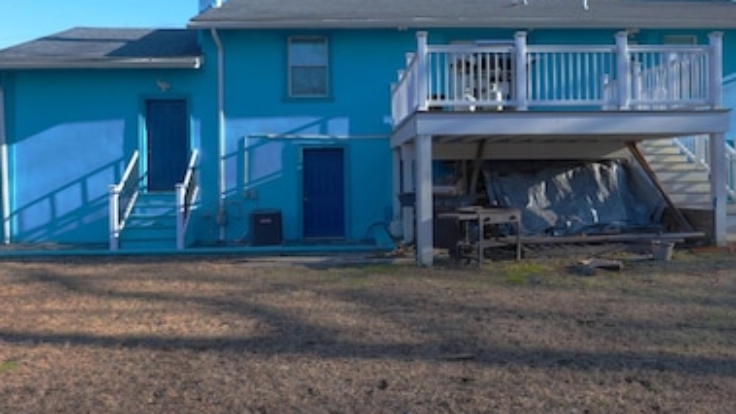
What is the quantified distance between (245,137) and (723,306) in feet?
28.3

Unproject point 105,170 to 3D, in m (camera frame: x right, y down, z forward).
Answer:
(-5.02, -0.72, 12.14)

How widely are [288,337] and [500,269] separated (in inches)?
153

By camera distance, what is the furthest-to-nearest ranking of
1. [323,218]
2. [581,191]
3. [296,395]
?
[323,218], [581,191], [296,395]

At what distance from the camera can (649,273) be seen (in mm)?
7874

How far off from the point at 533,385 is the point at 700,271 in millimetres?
4864

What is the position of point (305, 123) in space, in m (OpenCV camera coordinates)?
(-1.20, -1.63, 12.22)

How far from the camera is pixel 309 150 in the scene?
486 inches

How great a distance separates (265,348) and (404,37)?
869 cm

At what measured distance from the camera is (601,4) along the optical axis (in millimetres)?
14998

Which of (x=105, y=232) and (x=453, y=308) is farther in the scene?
(x=105, y=232)

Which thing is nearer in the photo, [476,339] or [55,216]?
[476,339]

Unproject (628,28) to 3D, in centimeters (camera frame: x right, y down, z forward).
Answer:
(522, -359, 1255)

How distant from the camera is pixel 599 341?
16.5ft

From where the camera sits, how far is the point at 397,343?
16.6 feet

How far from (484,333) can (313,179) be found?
7500 millimetres

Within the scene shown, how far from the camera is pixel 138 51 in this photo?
12.4m

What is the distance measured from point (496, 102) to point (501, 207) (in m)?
2.30

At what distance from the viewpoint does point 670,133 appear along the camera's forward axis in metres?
8.81

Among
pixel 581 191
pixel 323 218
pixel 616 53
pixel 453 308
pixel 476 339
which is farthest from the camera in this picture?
pixel 323 218

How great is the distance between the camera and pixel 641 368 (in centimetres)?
436

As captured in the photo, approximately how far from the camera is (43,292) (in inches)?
287

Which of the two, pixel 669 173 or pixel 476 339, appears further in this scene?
pixel 669 173
